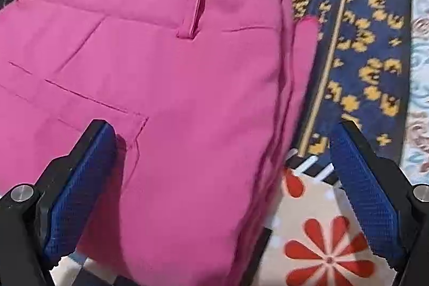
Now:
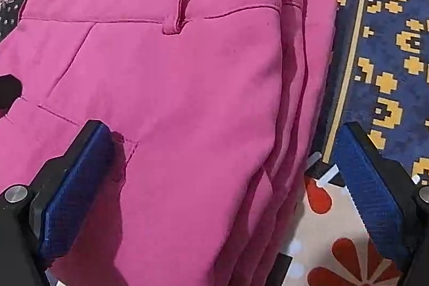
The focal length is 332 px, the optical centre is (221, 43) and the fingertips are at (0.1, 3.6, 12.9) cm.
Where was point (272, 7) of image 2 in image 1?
[275, 30]
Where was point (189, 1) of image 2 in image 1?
[202, 14]
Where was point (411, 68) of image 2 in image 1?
[369, 95]
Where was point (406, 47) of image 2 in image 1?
[367, 78]
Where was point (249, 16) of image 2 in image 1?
[255, 34]
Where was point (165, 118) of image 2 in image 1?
[171, 110]
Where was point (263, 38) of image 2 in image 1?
[265, 53]
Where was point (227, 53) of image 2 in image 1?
[230, 61]
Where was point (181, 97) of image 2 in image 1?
[187, 94]
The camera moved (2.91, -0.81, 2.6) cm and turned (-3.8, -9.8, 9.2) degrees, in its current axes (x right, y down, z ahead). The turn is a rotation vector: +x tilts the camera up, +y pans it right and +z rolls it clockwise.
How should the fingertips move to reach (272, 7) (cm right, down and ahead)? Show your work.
Same point in image 1: (275, 30)
Lens distortion: small
Without the rotation = (275, 30) rotated by (3.8, 9.8, -9.2) degrees = (331, -7)
Disparity in x = 331 - 272 = 59 px
Pixels from centre = 331 - 221 = 110 px
Depth = (focal length * move right - pixels from centre * move ahead) / disparity = (332 * 2.91 - 110 * 2.6) / 59 = (966.12 - 286) / 59 = 680.12 / 59 = 11.5 cm
Right of the camera = (x - centre x) * depth / focal length = (272 - 221) * 11.5 / 332 = 1.8 cm
Down from the camera = (y - centre y) * depth / focal length = (7 - 43) * 11.5 / 332 = -1.2 cm
Offset = (right, down, depth) - fingertips = (1.8, -1.2, 11.5) - (0.1, 3.6, 12.9) = (1.7, -4.8, -1.4) cm
Between the fingers? no
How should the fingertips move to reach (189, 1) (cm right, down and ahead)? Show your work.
Same point in image 1: (202, 14)
Lens distortion: small
Without the rotation = (202, 14) rotated by (3.8, 9.8, -9.2) degrees = (253, -10)
Disparity in x = 253 - 189 = 64 px
Pixels from centre = 253 - 221 = 32 px
Depth = (focal length * move right - pixels from centre * move ahead) / disparity = (332 * 2.91 - 32 * 2.6) / 64 = (966.12 - 83.2) / 64 = 882.92 / 64 = 13.8 cm
Right of the camera = (x - centre x) * depth / focal length = (189 - 221) * 13.8 / 332 = -1.3 cm
Down from the camera = (y - centre y) * depth / focal length = (1 - 43) * 13.8 / 332 = -1.7 cm
Offset = (right, down, depth) - fingertips = (-1.3, -1.7, 13.8) - (0.1, 3.6, 12.9) = (-1.4, -5.3, 0.9) cm
Between the fingers? no
